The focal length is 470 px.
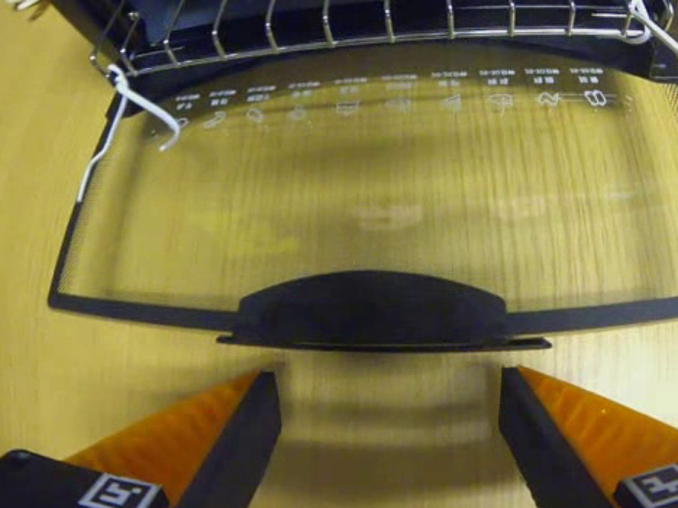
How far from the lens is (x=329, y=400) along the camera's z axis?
0.632 feet

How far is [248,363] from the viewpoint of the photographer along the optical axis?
205mm

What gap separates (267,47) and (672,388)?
0.811 feet

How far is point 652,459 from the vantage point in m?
0.08

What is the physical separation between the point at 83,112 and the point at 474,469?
327 mm

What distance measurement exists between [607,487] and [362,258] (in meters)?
0.15

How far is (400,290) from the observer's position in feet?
0.64

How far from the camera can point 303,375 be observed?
19.8cm

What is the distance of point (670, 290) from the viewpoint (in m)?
0.17

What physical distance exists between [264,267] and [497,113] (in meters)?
0.14

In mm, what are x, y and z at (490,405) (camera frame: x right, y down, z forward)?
(58, 72, 175)

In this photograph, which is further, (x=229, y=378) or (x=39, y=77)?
(x=39, y=77)

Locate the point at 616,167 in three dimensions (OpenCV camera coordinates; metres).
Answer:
(0.125, -0.042, 0.186)

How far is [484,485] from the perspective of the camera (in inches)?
6.59

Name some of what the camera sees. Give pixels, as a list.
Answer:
- wire rack (378, 13)

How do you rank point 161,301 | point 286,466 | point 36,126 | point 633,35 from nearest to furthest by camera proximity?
point 633,35, point 286,466, point 161,301, point 36,126

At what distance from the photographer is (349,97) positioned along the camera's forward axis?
0.23m
